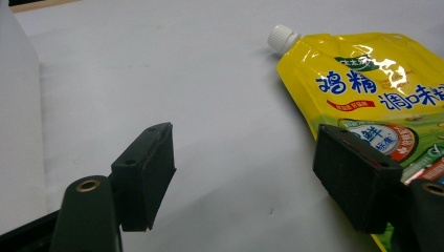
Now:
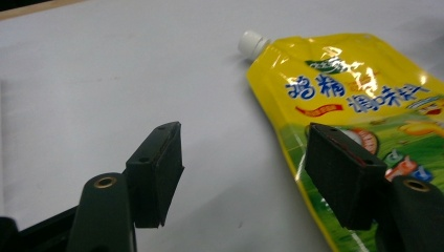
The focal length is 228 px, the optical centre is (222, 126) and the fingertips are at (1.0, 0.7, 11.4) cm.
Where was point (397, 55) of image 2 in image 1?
[430, 55]
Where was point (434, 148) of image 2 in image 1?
out of view
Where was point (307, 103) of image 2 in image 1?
[338, 97]
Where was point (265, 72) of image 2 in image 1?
[295, 66]
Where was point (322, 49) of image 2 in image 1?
[351, 47]
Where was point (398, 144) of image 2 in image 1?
[439, 139]
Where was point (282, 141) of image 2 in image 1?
[314, 132]
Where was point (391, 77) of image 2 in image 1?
[425, 76]
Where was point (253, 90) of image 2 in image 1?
[284, 83]
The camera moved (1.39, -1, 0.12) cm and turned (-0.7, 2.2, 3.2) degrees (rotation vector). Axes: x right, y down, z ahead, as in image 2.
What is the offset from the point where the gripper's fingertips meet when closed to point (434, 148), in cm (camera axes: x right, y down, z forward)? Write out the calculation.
Match in image 1: out of view, so can't triangulate
Depth by eye ≈ 11.8 cm
Right of the camera = (x − centre x) × depth ÷ focal length = (434 − 222) × 11.8 ÷ 228 = 11.0 cm
Down from the camera = (y − centre y) × depth ÷ focal length = (148 − 126) × 11.8 ÷ 228 = 1.1 cm
From the fingertips = (right, down, depth) − fingertips = (11.0, 1.1, 11.8) − (1.0, 0.7, 11.4) = (10.0, 0.4, 0.4) cm
Would the fingertips close on that exact spot? no
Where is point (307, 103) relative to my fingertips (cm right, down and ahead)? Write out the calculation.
Match in image 1: (338, 97)
Lens distortion: small
With the camera's turn undone = (338, 97) rotated by (0.7, -2.2, -3.2) degrees = (326, 89)
Disparity in x = 326 − 307 = 19 px
Pixels from centre = 326 − 222 = 104 px
Depth = (focal length × move right − pixels from centre × move ahead) ÷ disparity = (228 × 1.39 − 104 × 0.12) ÷ 19 = (316.92 − 12.48) ÷ 19 = 304.44 ÷ 19 = 16.0 cm
Right of the camera = (x − centre x) × depth ÷ focal length = (307 − 222) × 16.0 ÷ 228 = 6.0 cm
Down from the camera = (y − centre y) × depth ÷ focal length = (103 − 126) × 16.0 ÷ 228 = -1.6 cm
From the fingertips = (right, down, depth) − fingertips = (6.0, -1.6, 16.0) − (1.0, 0.7, 11.4) = (5.0, -2.3, 4.6) cm
Would the fingertips close on that exact spot? no
